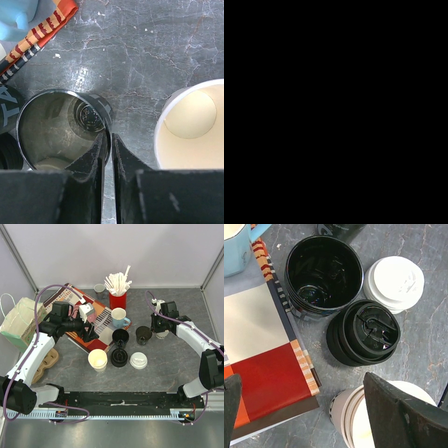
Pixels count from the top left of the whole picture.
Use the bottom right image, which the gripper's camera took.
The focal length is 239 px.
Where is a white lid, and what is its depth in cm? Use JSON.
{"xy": [393, 282], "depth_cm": 36.1}
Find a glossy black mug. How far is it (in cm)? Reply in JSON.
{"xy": [322, 275], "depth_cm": 32.9}
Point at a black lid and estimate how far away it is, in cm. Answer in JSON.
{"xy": [363, 333], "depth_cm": 30.5}
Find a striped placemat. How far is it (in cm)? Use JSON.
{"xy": [246, 317], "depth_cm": 35.2}
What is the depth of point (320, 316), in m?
0.300
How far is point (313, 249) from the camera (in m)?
0.291
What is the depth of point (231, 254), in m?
0.284
